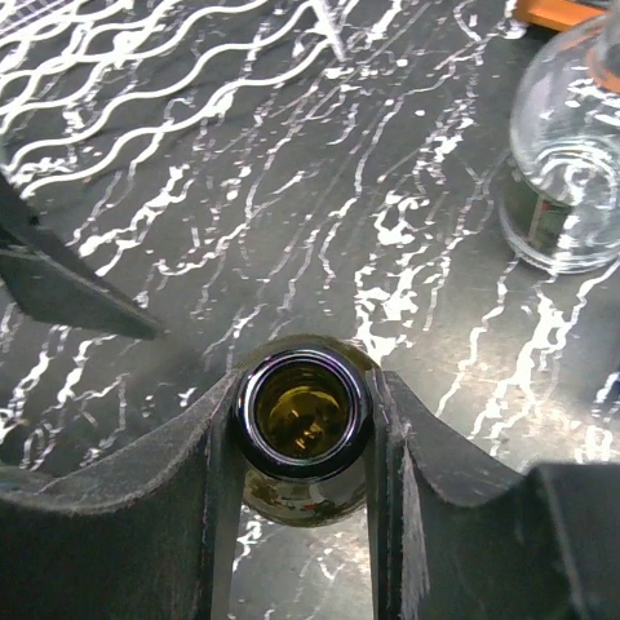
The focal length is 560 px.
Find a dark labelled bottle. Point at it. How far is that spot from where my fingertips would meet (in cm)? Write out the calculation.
Where the fingertips would meet: at (311, 382), depth ≈ 14.9 cm
Dark labelled bottle: at (304, 406), depth ≈ 14.7 cm
Ahead = object depth - fingertip depth = 14.7 - 14.9 = -0.2 cm
Right of the fingertips ≈ -0.2 cm
Down from the fingertips ≈ 0.6 cm
Distance = √(ahead² + right² + down²) = √((-0.2)² + (-0.2)² + 0.6²) = 0.7 cm
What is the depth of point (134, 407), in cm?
43.3
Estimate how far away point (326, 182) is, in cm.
44.0
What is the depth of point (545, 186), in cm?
28.3
